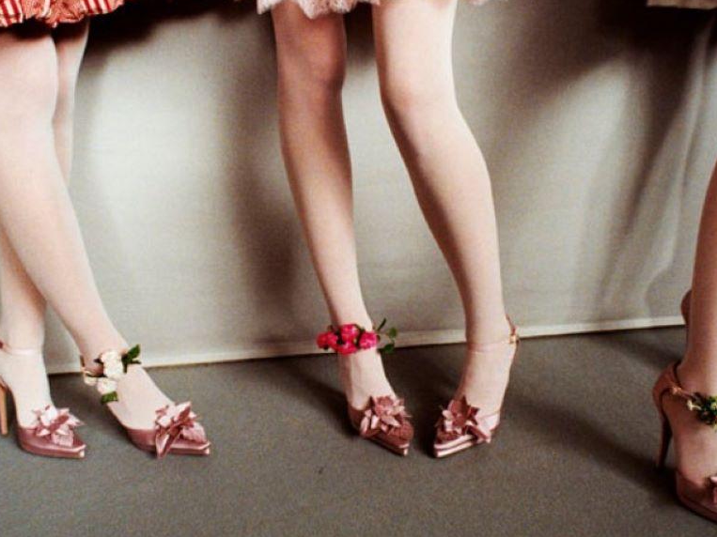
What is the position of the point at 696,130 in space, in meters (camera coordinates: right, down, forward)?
(0.61, -0.25, 1.18)

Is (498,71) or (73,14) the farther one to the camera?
(498,71)

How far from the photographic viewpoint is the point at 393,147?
114 cm

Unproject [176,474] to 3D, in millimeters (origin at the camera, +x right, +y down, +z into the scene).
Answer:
(-277, 312, 963)

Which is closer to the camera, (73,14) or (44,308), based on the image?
(73,14)

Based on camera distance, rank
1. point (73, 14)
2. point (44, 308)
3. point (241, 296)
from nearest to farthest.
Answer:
point (73, 14) < point (44, 308) < point (241, 296)

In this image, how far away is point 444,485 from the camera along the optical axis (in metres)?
0.92

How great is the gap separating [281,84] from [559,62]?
20.1 inches

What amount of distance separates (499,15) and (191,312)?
76 cm

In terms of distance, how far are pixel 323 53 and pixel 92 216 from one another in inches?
21.3

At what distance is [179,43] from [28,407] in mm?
642

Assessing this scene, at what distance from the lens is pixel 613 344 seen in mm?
1273

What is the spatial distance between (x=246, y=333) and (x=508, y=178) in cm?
58

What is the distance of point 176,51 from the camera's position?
1.04m

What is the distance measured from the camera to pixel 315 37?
842 millimetres

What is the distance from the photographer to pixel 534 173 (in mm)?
1186

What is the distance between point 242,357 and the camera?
1259 mm

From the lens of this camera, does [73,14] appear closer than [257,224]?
Yes

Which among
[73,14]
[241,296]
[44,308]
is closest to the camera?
[73,14]

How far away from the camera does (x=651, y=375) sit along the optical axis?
3.84ft

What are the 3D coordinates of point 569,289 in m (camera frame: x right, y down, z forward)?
(0.42, 0.04, 1.28)

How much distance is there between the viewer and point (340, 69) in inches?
34.7

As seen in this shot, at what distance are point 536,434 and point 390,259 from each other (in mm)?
404
